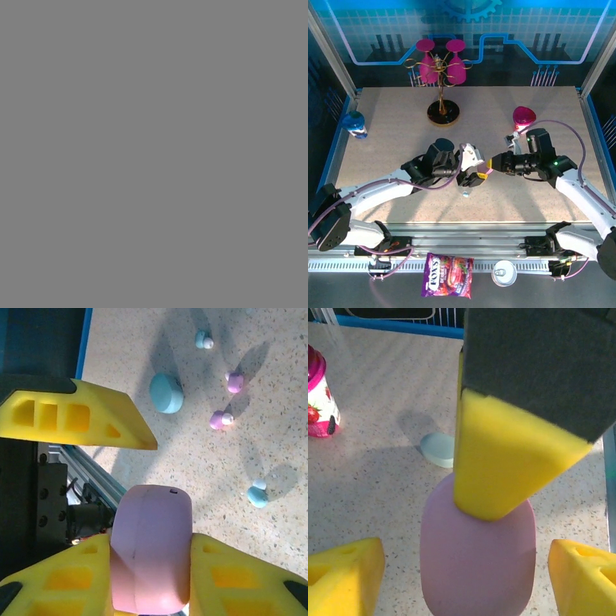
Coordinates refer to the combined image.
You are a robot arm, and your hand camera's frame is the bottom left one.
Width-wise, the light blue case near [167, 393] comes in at 4.3 cm.
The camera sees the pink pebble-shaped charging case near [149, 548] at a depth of 8.1 cm.
